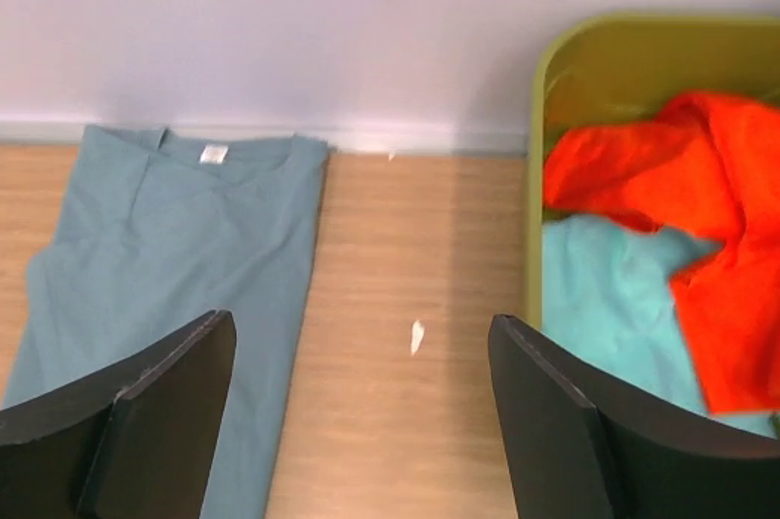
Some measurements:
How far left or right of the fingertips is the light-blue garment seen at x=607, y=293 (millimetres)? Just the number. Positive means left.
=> -199
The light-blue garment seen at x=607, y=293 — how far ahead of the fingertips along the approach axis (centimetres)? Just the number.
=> 20.3
